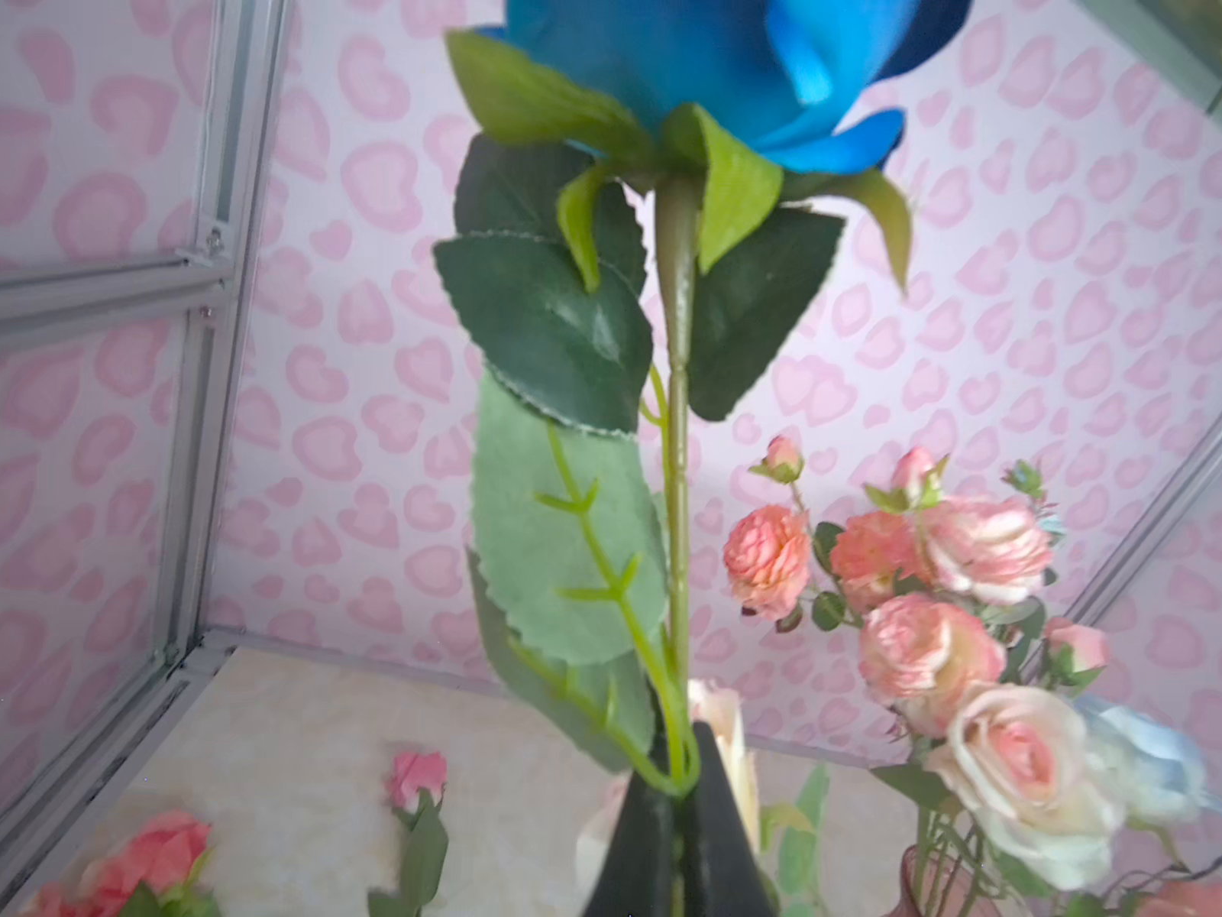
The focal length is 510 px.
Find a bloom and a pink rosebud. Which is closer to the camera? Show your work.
Bloom: at (1012, 762), depth: about 24.7 cm
Pink rosebud: at (421, 772), depth: about 51.7 cm
Comparison: 24.7 < 51.7
Answer: bloom
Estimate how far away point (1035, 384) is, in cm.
68.0
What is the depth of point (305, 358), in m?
0.52
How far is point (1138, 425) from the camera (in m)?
0.72
